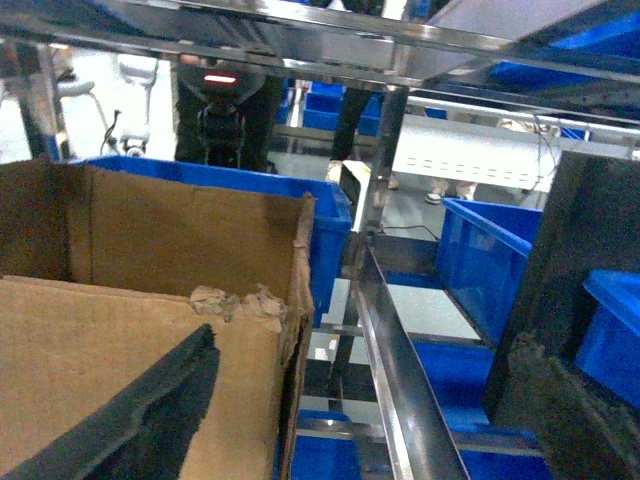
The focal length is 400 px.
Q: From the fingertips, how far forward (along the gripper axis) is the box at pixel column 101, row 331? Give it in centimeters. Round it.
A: 8 cm
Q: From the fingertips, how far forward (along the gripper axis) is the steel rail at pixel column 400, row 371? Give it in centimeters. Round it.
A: 27 cm
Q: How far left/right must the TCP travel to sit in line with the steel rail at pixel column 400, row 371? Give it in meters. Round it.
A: Right by 0.07 m
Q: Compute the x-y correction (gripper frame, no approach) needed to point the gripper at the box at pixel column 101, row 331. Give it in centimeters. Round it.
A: Left by 13 cm / down by 7 cm
